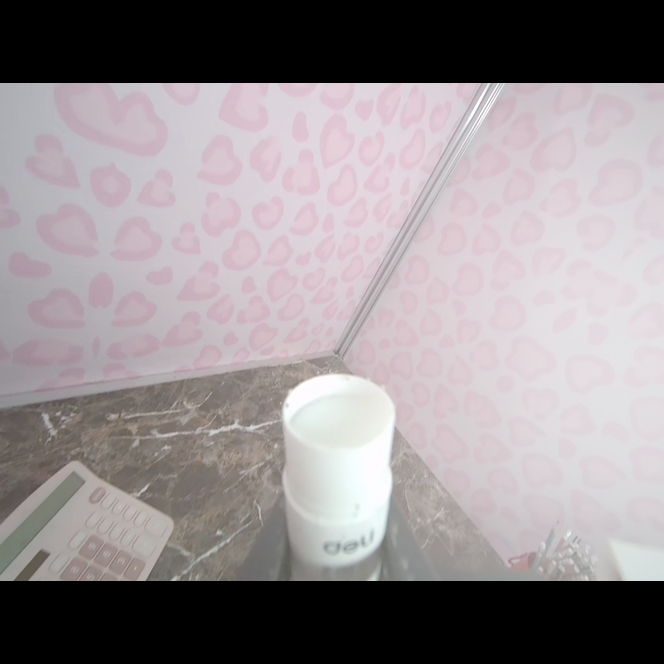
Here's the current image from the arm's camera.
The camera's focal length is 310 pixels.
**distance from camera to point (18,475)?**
Around 367 mm

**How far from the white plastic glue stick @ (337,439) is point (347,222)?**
Around 634 mm

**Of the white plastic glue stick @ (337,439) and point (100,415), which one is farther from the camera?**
Point (100,415)

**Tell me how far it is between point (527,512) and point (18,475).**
Around 851 mm

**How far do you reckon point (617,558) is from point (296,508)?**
Around 164 mm

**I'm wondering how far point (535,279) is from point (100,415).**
Around 798 mm

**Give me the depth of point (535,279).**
Around 608 mm

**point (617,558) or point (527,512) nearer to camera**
Point (617,558)

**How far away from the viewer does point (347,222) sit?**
Around 646 mm

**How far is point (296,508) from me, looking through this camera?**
Around 64 mm

